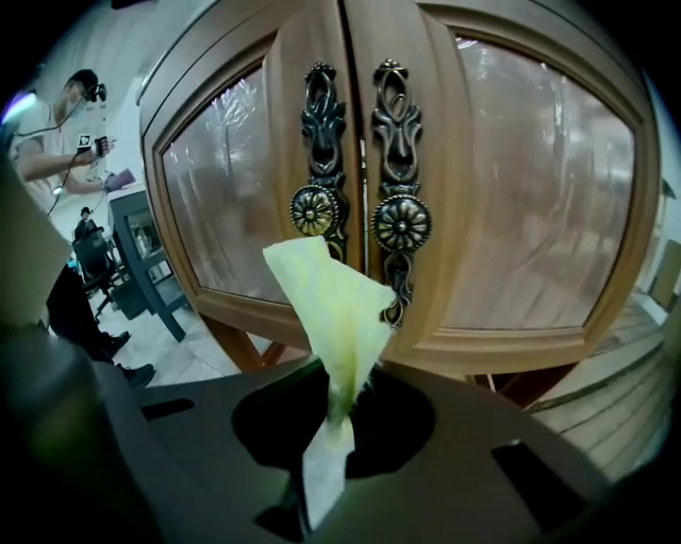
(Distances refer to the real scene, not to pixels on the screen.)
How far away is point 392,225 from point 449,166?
0.038 metres

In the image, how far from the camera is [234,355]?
0.954 feet

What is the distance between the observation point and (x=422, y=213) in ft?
0.229

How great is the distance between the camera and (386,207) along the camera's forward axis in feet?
0.240

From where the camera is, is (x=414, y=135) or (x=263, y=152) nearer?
(x=414, y=135)

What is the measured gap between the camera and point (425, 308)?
0.088m

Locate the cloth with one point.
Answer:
(329, 308)

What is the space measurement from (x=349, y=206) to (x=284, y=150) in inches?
1.87

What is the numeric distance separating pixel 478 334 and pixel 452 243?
2.80 inches

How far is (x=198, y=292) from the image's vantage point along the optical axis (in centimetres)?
18.3

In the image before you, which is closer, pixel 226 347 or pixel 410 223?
pixel 410 223

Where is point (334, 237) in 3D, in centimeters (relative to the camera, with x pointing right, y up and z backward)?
(-0.3, 2.1, -9.1)

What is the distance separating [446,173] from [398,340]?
0.113 m

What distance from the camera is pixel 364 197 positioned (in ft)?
0.283

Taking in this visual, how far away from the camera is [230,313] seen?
0.170m

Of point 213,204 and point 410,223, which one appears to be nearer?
point 410,223

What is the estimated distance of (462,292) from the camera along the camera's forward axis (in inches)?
3.08

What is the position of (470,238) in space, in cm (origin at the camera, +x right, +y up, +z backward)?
(6.2, 1.7, -6.4)
